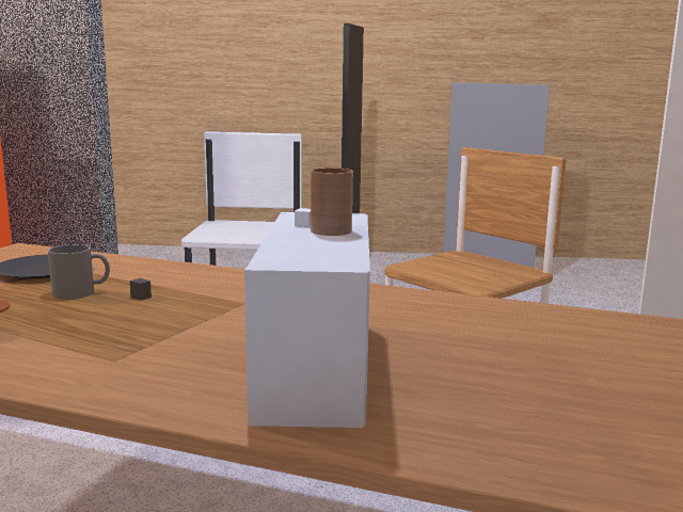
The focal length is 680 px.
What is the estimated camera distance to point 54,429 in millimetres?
2162

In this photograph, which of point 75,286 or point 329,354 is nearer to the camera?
point 329,354

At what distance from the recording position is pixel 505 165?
2359 mm

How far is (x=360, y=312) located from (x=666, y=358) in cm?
64.2

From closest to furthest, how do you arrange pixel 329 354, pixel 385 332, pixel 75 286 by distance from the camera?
1. pixel 329 354
2. pixel 385 332
3. pixel 75 286

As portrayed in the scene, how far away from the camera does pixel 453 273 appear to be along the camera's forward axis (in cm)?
226.4

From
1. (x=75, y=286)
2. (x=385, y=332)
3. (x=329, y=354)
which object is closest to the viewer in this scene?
(x=329, y=354)

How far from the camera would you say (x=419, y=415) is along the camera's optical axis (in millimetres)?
991

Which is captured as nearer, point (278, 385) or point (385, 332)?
point (278, 385)

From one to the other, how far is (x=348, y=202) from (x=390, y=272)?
1.207m

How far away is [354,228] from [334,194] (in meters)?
0.096

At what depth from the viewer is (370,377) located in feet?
3.675

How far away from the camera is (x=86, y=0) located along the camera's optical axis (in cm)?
248.8

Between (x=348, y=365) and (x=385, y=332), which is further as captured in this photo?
(x=385, y=332)

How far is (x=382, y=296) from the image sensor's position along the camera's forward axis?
154.9 cm

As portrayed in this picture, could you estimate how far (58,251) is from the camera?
1534mm

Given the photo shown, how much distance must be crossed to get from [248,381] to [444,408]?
297mm

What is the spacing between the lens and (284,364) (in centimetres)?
93.5

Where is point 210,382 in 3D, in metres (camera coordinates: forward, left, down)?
(1.096, 0.208, 0.202)

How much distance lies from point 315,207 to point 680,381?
67.2 centimetres

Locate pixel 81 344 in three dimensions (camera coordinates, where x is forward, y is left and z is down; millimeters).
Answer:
(1248, 468, 159)

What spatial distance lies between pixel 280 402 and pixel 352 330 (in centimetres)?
14.7

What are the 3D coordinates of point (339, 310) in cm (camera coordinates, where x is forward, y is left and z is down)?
(91.3, 0.2, 7.4)
